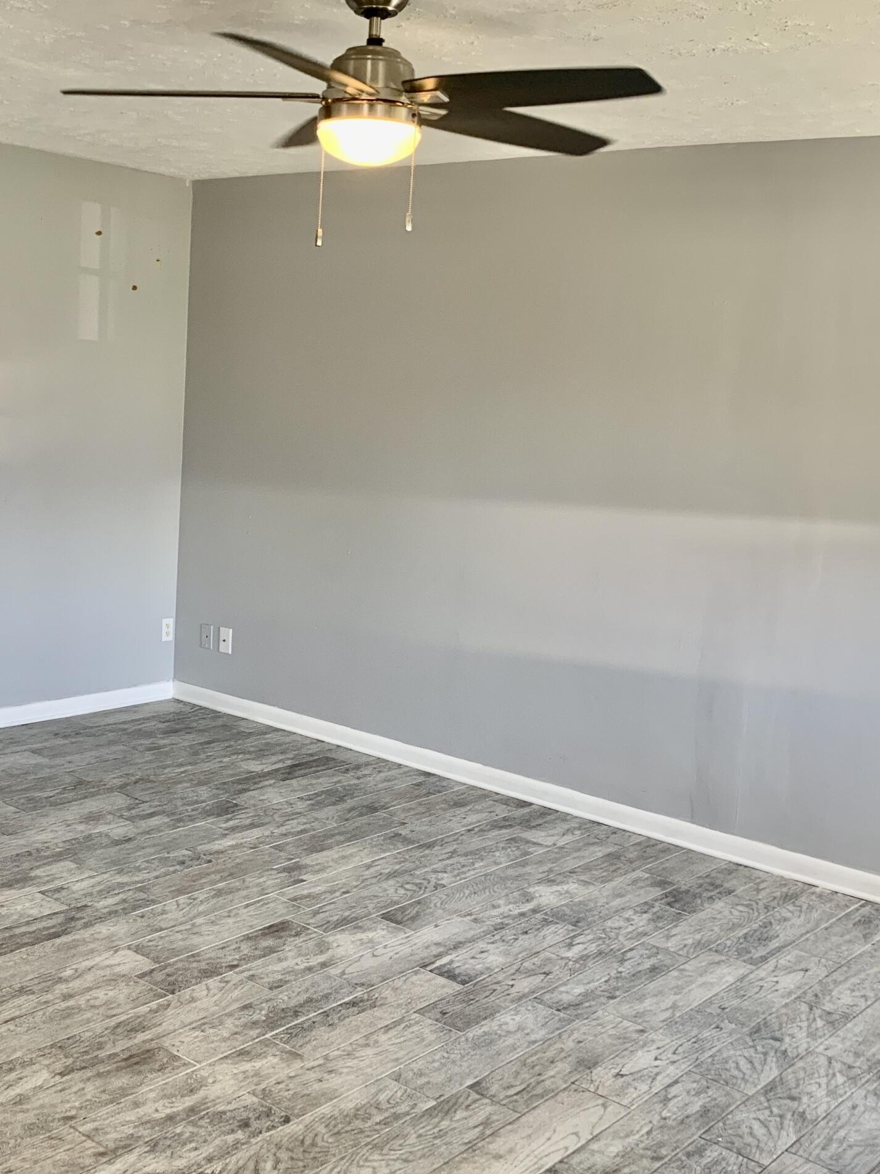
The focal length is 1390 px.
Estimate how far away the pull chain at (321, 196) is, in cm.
311.0
